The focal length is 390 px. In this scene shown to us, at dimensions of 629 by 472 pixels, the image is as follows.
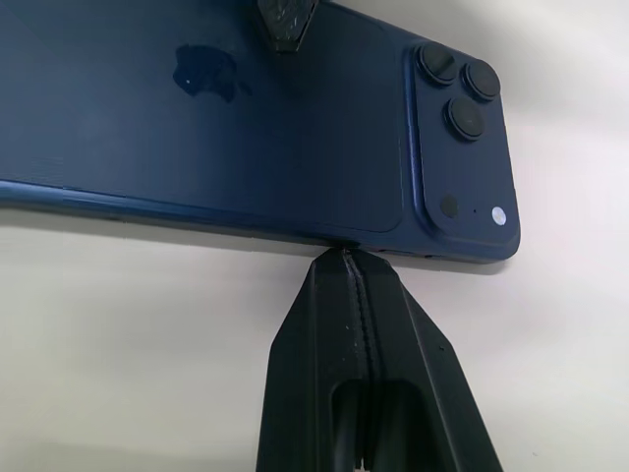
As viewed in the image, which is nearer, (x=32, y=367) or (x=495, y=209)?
(x=32, y=367)

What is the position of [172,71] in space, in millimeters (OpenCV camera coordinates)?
(-32, -38, 89)

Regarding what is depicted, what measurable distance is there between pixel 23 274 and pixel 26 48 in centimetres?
4.7

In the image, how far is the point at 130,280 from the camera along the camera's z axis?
0.083m

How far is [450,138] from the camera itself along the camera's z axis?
0.382ft

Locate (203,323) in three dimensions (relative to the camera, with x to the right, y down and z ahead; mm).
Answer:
(-24, 20, 87)

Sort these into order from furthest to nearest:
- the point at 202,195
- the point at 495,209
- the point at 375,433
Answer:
the point at 495,209, the point at 202,195, the point at 375,433

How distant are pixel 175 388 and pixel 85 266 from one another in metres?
0.032

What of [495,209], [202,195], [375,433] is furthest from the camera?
[495,209]

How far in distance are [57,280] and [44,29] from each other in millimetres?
53

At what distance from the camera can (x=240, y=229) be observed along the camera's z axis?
8.7 centimetres

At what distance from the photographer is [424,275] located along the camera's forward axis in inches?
4.37

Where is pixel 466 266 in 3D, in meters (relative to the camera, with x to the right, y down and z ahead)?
(0.049, 0.010, 0.120)

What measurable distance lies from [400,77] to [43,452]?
127 millimetres

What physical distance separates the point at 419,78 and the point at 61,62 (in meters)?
0.095

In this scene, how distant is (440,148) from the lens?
114mm

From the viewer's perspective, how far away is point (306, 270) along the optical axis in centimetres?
9.4

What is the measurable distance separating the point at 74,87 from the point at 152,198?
2.9cm

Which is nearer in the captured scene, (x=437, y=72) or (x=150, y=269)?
(x=150, y=269)

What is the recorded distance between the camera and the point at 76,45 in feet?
0.272

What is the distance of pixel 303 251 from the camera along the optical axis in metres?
0.095

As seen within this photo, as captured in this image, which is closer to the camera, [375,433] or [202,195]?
[375,433]

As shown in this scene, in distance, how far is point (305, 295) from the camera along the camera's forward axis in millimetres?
73
